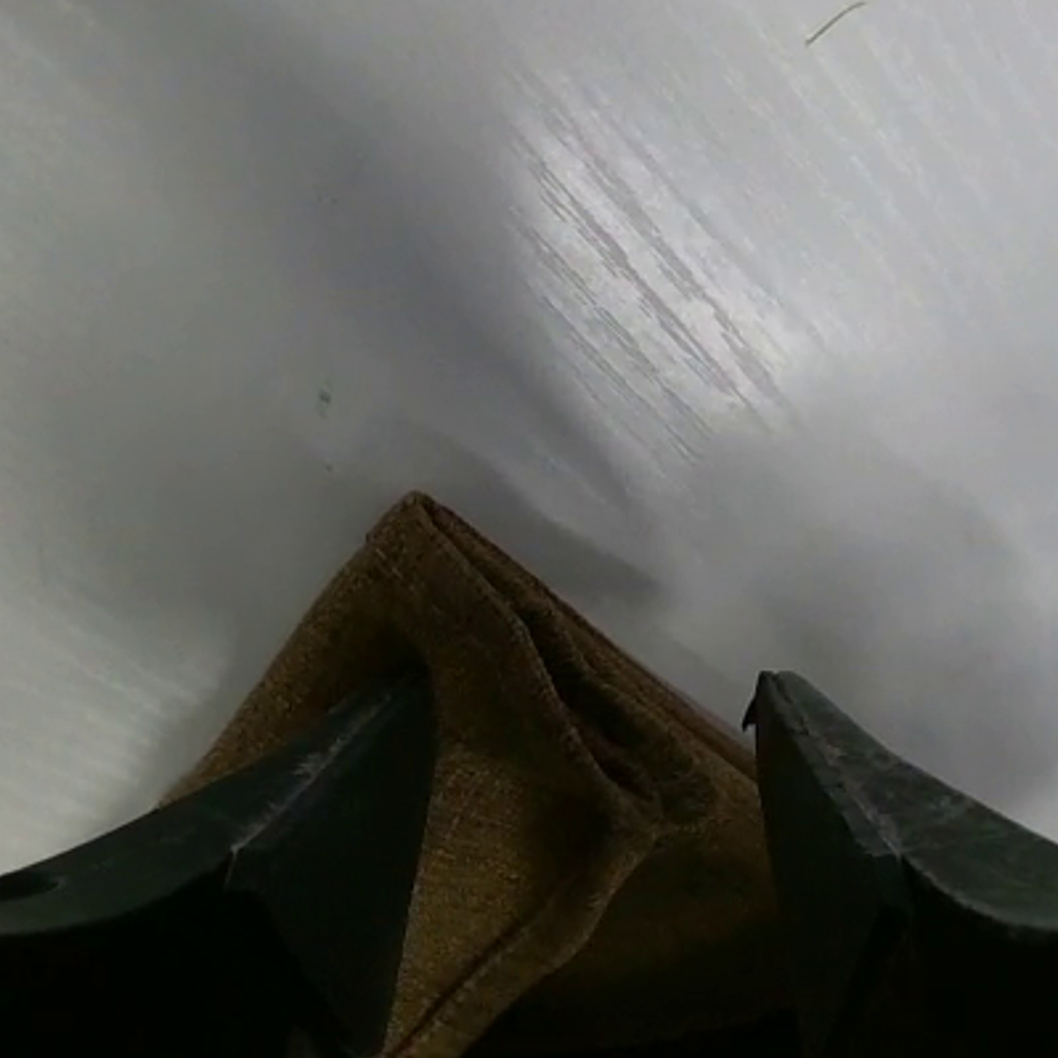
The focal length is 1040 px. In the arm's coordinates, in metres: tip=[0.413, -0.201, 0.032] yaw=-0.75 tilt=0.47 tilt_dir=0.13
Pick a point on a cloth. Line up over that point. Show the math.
Cloth: pixel (592, 894)
Spot straight below the gripper: (570, 648)
Gap right in the image ~ 0.000 m
Gap up in the image ~ -0.047 m
Image right, in the arm's axes = (cos(yaw), sin(yaw)) = (cos(-0.75), sin(-0.75)) = (0.732, -0.682)
Image up, in the arm's axes = (-sin(yaw), cos(yaw)) = (0.682, 0.732)
Move = gap right * image right + gap up * image up = 0.000 * (0.732, -0.682) + (-0.047) * (0.682, 0.732) = (-0.032, -0.034) m
New position = tip + move = (0.413, -0.201) + (-0.032, -0.034) = (0.381, -0.235) m
Length of the move = sqrt((-0.032)**2 + (-0.034)**2) = 0.047 m
Lined up already (within 0.02 m)? 0.047 >= 0.02, so no
